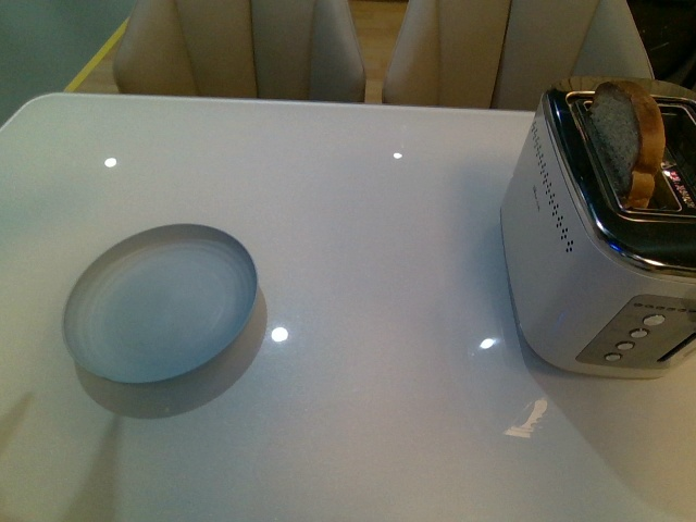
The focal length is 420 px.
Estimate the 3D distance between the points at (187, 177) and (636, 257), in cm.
57.8
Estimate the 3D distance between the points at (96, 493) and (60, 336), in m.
0.165
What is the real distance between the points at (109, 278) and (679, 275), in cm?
54.0
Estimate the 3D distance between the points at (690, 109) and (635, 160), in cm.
14.6
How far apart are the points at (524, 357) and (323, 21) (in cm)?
72.7
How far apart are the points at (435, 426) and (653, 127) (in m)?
0.307
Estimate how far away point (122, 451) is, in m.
0.399
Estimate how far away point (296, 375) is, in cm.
43.8
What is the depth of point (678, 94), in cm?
42.1
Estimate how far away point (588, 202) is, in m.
0.320
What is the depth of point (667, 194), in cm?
33.5
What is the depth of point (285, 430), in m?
0.405
